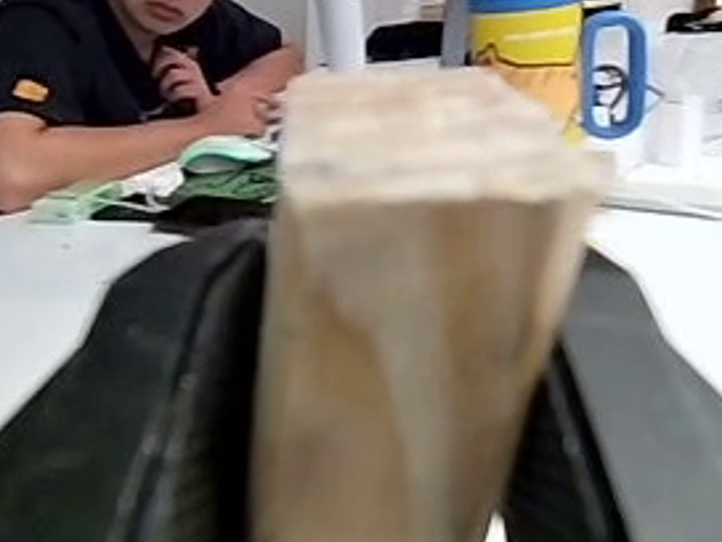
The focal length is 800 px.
farther from camera: the spot at x=232, y=158 or the spot at x=33, y=426? Answer: spot at x=232, y=158
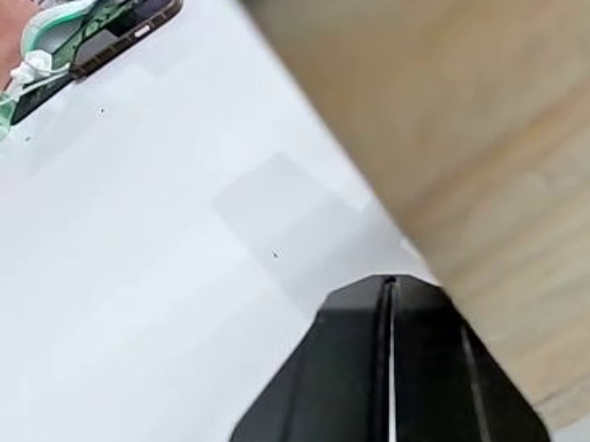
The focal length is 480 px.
farther from camera: the spot at x=86, y=39 or the spot at x=295, y=360? Answer: spot at x=86, y=39
